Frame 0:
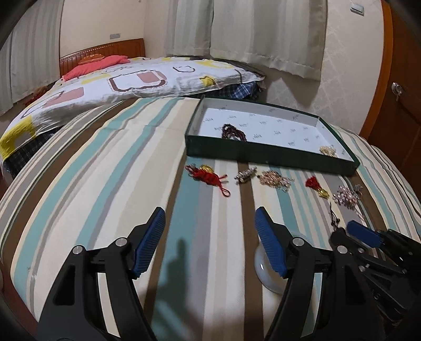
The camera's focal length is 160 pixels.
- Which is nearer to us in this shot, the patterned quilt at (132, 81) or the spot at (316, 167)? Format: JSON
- {"result": "spot at (316, 167)"}
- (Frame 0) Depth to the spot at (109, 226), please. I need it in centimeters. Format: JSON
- {"result_cm": 13.8}
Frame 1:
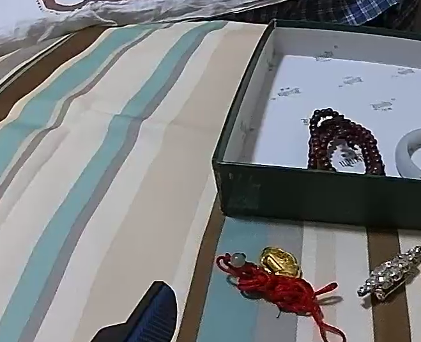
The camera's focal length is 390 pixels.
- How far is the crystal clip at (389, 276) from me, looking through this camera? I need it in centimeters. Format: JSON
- {"result_cm": 15.3}
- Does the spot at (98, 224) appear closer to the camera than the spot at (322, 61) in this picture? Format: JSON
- {"result": true}
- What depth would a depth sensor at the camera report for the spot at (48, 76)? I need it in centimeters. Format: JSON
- {"result_cm": 37.3}
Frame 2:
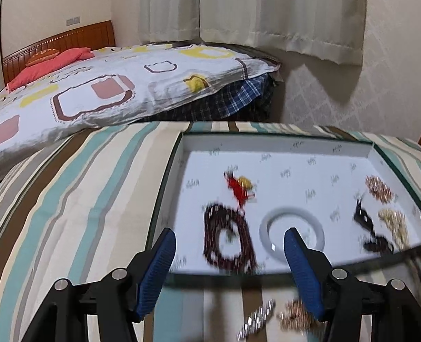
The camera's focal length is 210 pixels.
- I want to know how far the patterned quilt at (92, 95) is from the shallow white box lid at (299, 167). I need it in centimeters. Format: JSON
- {"result_cm": 57.6}
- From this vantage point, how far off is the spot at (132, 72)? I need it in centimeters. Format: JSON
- {"result_cm": 65.4}
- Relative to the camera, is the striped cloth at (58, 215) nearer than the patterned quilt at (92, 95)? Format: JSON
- {"result": true}
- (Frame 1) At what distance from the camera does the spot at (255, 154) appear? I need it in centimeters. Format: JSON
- {"result_cm": 23.9}
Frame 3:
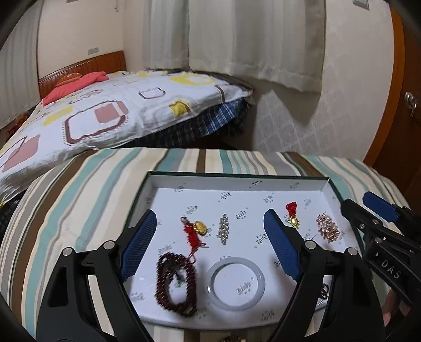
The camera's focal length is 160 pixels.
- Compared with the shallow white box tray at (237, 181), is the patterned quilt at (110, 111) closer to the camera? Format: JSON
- {"result": false}
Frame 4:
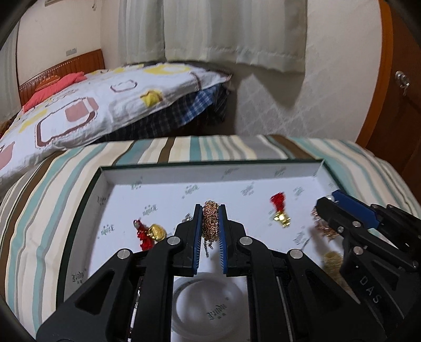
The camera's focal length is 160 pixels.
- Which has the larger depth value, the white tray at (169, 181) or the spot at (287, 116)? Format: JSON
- {"result": "spot at (287, 116)"}
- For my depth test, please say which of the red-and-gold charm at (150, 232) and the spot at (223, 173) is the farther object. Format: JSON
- {"result": "spot at (223, 173)"}
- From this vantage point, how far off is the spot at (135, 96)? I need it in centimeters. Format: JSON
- {"result_cm": 50.1}
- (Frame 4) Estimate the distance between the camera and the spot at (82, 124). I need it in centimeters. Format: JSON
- {"result_cm": 37.2}
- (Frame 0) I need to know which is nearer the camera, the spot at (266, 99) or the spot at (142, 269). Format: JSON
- {"result": "spot at (142, 269)"}
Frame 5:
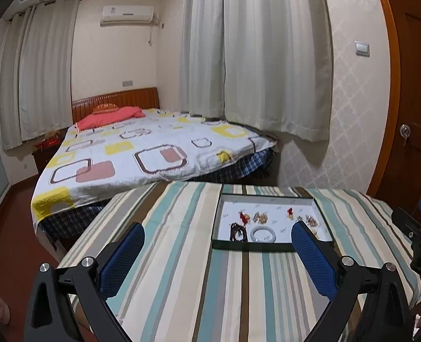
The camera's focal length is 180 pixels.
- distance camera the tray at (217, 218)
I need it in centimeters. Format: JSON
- {"result_cm": 49.5}
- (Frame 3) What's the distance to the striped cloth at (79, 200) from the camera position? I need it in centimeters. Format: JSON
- {"result_cm": 22.4}
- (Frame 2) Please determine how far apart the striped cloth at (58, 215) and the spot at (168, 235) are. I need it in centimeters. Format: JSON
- {"result_cm": 21.0}
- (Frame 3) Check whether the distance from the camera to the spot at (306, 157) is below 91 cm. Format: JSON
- {"result": true}
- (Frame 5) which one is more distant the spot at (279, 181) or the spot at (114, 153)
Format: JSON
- {"result": "spot at (279, 181)"}
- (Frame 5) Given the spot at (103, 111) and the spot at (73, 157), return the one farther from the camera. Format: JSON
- {"result": "spot at (103, 111)"}
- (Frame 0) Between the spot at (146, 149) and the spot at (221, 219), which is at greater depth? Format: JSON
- {"result": "spot at (146, 149)"}
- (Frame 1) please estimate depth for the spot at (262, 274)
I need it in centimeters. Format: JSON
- {"result_cm": 16.3}
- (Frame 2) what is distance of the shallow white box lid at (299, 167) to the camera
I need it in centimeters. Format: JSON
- {"result_cm": 28.5}
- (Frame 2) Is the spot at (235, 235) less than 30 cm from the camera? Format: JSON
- {"result": true}
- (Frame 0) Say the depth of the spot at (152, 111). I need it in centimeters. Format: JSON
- {"result_cm": 35.8}
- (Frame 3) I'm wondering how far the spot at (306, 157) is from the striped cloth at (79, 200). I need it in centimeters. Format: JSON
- {"result_cm": 54.1}
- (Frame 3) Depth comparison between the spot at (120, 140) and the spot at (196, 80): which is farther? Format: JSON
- {"result": "spot at (196, 80)"}
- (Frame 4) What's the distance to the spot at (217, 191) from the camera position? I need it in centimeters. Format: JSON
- {"result_cm": 20.2}
